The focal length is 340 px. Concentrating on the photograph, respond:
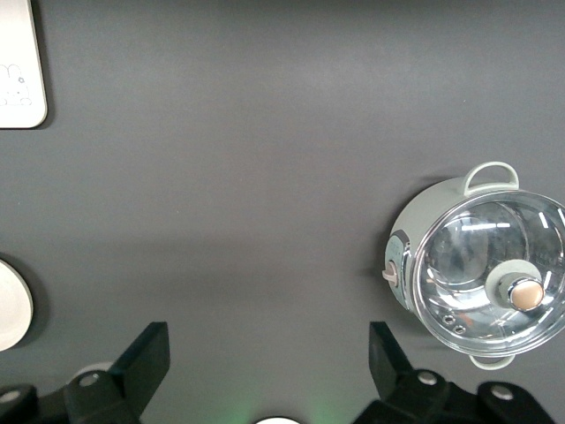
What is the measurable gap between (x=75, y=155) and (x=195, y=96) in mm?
227

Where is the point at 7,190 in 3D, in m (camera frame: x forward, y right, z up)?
(0.583, -0.478, 0.040)

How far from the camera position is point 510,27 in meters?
0.507

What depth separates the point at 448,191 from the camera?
48.7 cm

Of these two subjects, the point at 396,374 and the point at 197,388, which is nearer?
the point at 396,374

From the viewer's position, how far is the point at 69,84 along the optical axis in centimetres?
54.2

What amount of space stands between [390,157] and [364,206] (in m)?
0.090

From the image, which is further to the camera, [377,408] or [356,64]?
[356,64]

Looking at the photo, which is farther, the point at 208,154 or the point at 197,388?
the point at 197,388

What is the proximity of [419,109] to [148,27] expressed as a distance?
0.439 metres

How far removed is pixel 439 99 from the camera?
1.746 ft

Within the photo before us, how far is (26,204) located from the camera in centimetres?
58.7

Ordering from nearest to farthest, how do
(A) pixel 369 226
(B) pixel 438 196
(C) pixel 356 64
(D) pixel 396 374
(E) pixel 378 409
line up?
(E) pixel 378 409
(D) pixel 396 374
(B) pixel 438 196
(C) pixel 356 64
(A) pixel 369 226

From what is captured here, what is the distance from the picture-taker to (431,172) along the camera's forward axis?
55.8 centimetres

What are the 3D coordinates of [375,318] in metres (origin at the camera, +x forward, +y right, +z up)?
(0.617, 0.165, -0.190)

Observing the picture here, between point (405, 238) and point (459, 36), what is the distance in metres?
0.318

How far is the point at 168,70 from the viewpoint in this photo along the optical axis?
53.3cm

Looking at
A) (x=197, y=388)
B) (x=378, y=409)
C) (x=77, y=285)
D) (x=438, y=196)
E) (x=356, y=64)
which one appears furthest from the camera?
(x=197, y=388)

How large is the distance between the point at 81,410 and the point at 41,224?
62.5 centimetres

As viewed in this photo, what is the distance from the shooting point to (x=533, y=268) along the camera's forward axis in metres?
0.416

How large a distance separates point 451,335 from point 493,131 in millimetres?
325

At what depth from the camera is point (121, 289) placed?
61.7cm

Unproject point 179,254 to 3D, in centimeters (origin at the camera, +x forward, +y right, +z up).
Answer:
(60.0, -18.5, -7.3)
